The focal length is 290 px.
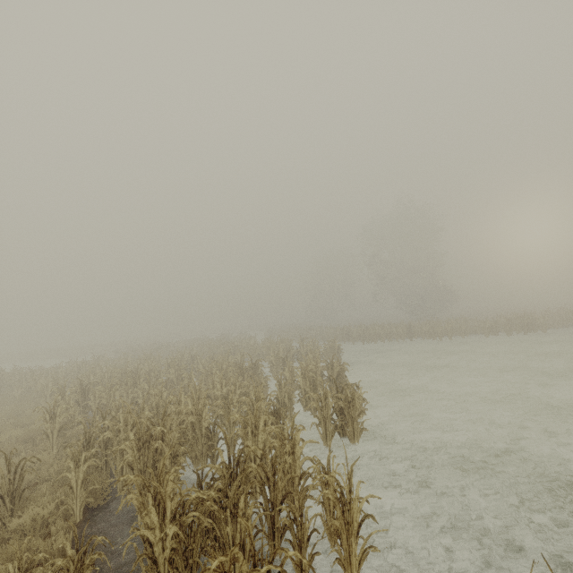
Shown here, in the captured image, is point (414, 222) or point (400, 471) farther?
point (414, 222)

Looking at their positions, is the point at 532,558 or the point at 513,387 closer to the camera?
the point at 532,558

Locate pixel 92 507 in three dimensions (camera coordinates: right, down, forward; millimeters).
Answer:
(-4303, 4899, 6359)

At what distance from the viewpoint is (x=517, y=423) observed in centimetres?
909

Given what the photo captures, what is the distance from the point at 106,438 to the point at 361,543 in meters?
6.71

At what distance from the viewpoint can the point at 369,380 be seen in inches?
602

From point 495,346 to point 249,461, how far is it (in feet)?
73.8

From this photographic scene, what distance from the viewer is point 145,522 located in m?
4.06

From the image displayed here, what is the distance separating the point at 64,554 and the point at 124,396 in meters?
7.64

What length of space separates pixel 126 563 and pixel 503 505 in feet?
22.8

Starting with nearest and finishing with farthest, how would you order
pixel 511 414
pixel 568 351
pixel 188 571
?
pixel 188 571
pixel 511 414
pixel 568 351

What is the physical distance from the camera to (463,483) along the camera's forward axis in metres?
6.36

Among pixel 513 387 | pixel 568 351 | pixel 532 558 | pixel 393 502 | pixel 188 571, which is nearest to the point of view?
pixel 188 571

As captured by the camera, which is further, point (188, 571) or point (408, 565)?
point (408, 565)

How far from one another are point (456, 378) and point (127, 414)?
1456cm

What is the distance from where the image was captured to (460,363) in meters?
17.2

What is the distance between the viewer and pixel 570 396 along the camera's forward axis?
10.9m

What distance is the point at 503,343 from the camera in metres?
22.6

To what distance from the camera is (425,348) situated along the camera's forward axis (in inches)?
917

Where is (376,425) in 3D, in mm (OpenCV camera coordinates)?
(3042, 4708, 9688)

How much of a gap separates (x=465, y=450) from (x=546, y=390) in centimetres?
701

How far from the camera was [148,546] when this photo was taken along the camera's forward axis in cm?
403
